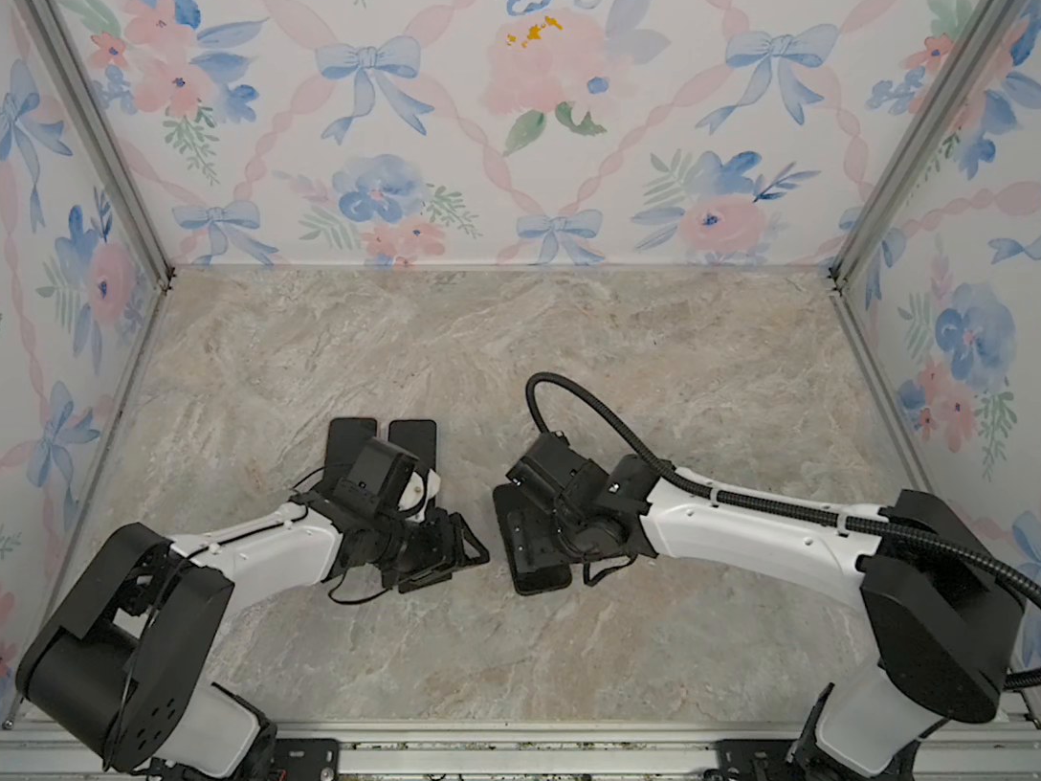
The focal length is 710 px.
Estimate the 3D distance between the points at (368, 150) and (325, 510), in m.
0.616
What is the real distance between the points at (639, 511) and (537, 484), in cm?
12.4
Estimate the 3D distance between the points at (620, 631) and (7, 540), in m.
0.741
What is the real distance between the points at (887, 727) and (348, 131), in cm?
94.5
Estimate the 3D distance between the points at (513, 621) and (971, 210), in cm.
82.5
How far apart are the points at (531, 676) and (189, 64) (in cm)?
90.4
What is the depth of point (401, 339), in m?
1.141
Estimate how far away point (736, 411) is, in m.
1.059
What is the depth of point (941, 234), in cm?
103.7
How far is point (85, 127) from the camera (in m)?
1.011
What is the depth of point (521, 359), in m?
1.115
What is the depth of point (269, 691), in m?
0.817
